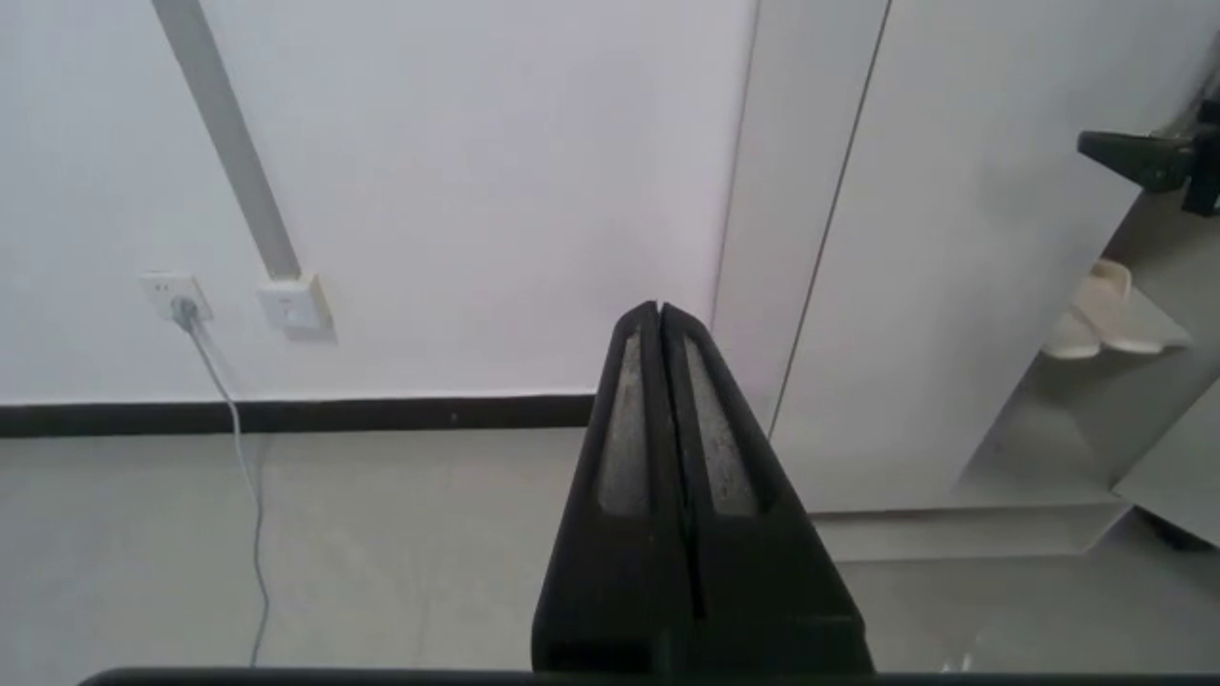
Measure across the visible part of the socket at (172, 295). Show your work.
True span: about 5.8 cm
Edges: (145, 295), (203, 295)
Apparent span = 203 - 145 = 58 px
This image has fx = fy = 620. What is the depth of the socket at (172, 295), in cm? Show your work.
Distance from the camera = focal length * true span / apparent span = 620 * 5.8 / 58 = 62.0 cm
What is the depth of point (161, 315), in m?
0.664
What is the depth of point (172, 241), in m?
0.612
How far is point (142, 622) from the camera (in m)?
0.628
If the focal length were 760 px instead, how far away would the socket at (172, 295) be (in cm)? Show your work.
Distance from the camera = focal length * true span / apparent span = 760 * 5.8 / 58 = 76.0 cm
